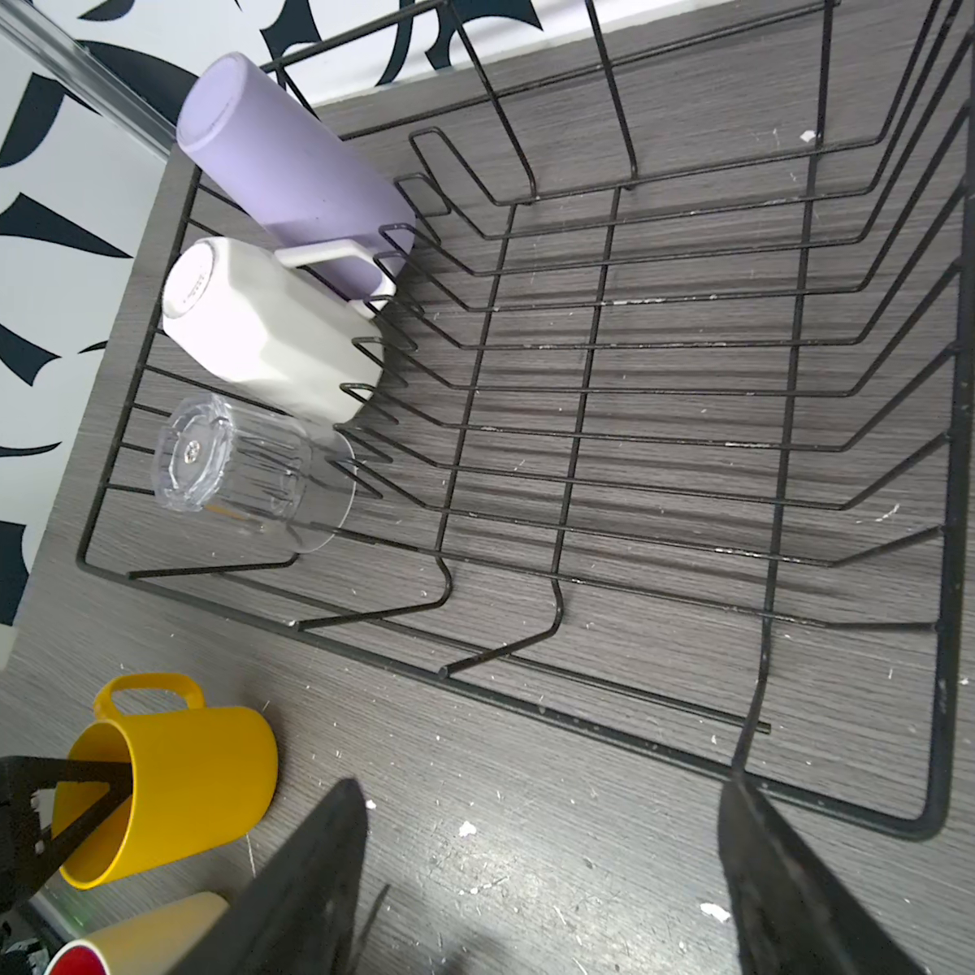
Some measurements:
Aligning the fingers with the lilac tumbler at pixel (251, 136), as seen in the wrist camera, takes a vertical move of 0.117m up.
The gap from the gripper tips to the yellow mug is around 0.326m.
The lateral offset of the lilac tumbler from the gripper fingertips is 0.165m left.
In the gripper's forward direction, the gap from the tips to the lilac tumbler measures 0.281m.
